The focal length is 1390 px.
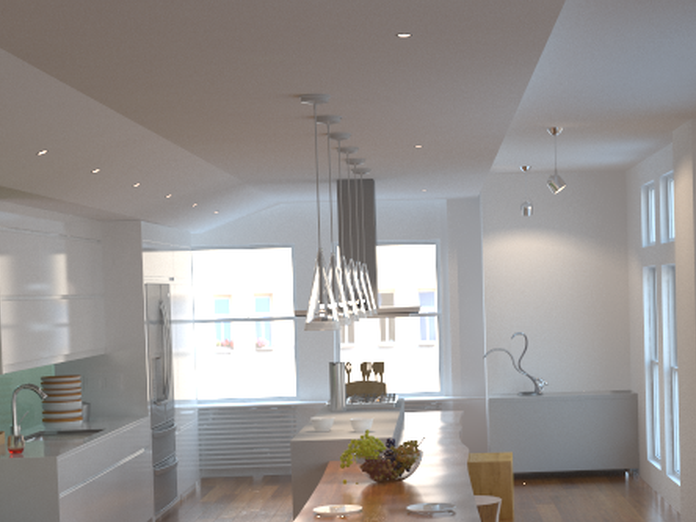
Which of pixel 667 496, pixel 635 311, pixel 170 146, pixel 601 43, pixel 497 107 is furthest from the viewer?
pixel 635 311

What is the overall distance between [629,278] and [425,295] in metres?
1.99

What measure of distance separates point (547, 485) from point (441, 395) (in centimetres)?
178

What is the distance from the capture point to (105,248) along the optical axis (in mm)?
10595

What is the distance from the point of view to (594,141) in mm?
9793

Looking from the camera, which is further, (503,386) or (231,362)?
(231,362)

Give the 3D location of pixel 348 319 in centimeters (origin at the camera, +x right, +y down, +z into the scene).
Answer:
(1, 28, 665)

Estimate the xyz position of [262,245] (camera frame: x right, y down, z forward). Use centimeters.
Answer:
(-78, -14, 1321)

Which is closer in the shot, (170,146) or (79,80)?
(79,80)

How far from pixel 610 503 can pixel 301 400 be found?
3.62 meters

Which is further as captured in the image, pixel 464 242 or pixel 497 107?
pixel 464 242

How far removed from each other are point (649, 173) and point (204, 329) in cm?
457

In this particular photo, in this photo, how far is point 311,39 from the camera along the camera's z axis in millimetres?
4670

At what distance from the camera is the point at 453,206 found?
42.4 ft

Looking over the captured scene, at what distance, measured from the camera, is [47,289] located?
907cm

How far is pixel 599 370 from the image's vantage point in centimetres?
1237

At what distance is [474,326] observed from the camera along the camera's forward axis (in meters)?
12.9

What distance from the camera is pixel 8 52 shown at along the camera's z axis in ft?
16.0

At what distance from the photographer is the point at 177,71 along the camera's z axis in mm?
5294

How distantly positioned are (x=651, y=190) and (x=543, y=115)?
349 centimetres

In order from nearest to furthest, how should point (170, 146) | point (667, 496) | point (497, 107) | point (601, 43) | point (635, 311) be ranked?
point (601, 43) → point (497, 107) → point (170, 146) → point (667, 496) → point (635, 311)

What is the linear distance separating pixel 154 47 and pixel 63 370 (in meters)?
6.17

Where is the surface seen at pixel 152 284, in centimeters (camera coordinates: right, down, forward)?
(-146, 19, 1081)
